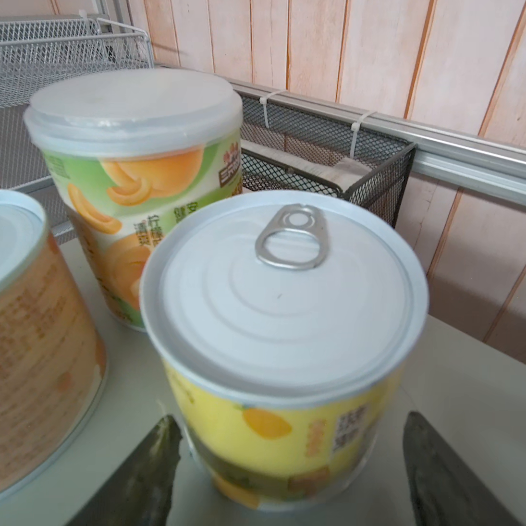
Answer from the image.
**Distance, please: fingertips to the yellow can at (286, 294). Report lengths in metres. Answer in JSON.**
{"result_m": 0.042}

